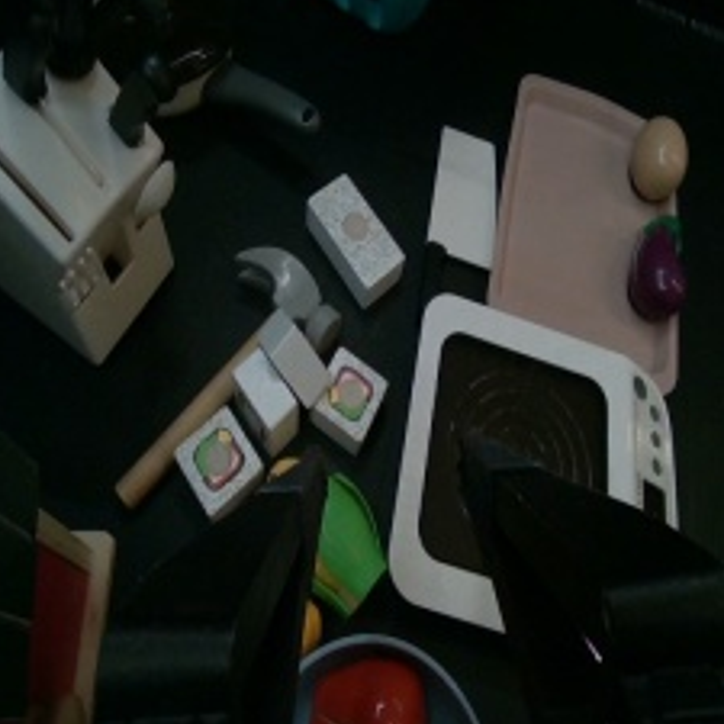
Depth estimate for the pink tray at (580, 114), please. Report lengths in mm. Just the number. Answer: 455
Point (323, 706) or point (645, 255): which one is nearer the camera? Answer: point (323, 706)
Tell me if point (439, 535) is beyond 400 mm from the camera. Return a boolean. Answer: false
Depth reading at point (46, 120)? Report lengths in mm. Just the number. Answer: 243
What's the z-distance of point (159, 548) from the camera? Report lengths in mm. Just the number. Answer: 297
